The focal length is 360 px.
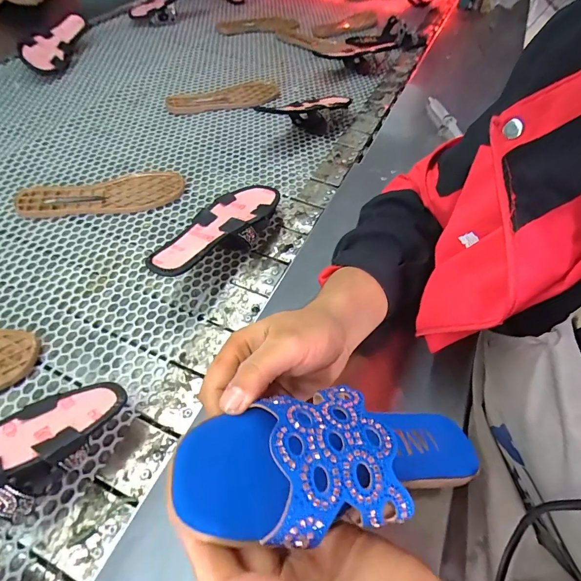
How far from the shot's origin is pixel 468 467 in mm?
280

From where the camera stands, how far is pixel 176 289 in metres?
0.480

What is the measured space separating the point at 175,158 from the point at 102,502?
53.2 cm

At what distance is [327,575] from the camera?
19.8 centimetres

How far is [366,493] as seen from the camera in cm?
19.2

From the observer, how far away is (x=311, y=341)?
262 mm

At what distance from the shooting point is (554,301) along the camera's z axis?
9.26 inches

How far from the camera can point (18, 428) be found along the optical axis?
0.323m

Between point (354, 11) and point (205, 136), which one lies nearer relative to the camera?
point (205, 136)

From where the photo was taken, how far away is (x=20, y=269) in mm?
486

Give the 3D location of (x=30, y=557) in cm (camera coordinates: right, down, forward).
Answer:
(-22.0, 22.5, 30.1)

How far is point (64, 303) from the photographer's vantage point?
1.493 ft

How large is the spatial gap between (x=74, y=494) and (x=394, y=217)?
0.416m

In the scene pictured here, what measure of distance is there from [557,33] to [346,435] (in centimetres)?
29.7

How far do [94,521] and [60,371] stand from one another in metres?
0.164

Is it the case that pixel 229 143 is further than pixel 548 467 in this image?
Yes

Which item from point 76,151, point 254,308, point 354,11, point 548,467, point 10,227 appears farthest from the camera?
point 354,11

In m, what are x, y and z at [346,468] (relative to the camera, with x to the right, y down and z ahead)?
(0.031, 0.098, 0.197)

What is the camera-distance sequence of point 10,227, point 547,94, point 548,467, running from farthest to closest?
point 10,227 → point 548,467 → point 547,94

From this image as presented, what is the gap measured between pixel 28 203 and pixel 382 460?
2.036ft

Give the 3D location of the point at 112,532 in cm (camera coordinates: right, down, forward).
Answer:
(-15.8, 21.4, 31.6)

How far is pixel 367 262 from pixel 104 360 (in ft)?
1.037

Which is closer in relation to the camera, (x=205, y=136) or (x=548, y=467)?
(x=548, y=467)
